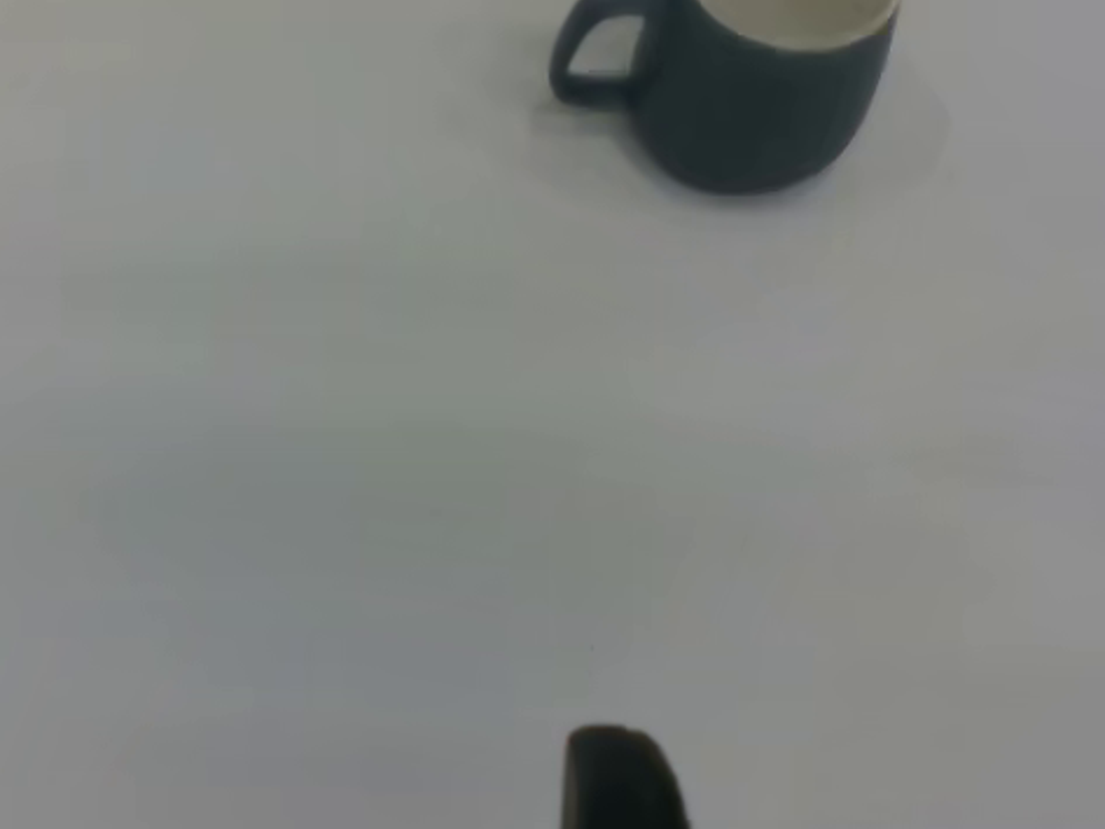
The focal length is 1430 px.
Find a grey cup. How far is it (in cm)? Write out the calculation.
Location: (767, 52)
Endpoints: (552, 59), (886, 59)
Apparent size = 886 − 552 = 334 px
Actual size ≈ 12.2 cm
Distance = focal length × actual size ÷ apparent size = 1430 × 12.2 ÷ 334 = 52.2 cm
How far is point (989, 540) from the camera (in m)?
0.51
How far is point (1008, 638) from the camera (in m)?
0.50
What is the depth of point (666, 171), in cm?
57.6
